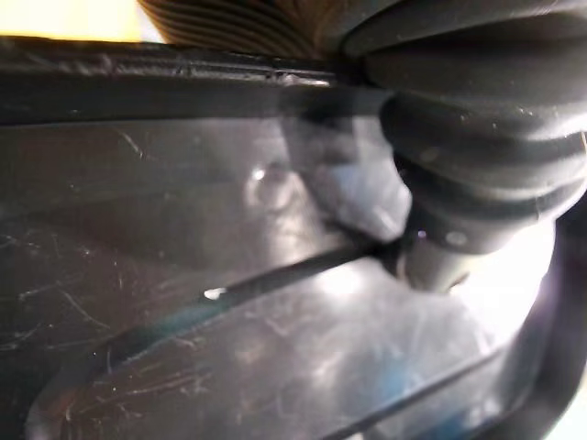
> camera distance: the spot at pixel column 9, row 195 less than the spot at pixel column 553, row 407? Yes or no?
Yes.
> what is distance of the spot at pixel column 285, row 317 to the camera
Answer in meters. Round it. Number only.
0.10
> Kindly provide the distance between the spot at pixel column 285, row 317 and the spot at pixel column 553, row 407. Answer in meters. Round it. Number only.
0.18
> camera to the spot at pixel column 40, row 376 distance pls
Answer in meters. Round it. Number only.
0.07
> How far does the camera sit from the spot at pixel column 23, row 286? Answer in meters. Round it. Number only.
0.07
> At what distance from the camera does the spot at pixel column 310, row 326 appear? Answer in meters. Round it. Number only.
0.11
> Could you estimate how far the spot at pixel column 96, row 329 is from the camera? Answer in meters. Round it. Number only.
0.08
